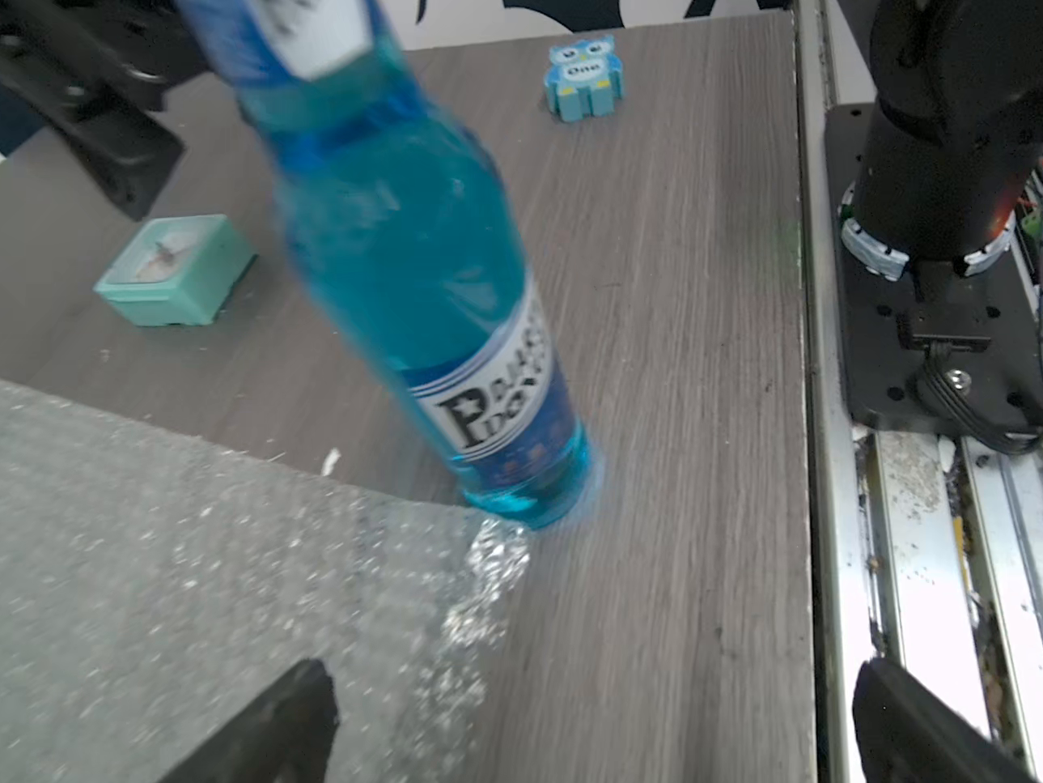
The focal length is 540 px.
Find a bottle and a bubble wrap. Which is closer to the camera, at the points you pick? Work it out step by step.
Bottle: at (400, 227), depth ≈ 11.7 cm
Bubble wrap: at (65, 578), depth ≈ 24.0 cm
Comparison: 11.7 < 24.0
Closer: bottle
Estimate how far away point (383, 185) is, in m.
0.113
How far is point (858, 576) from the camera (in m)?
0.192
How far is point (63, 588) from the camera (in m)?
0.237
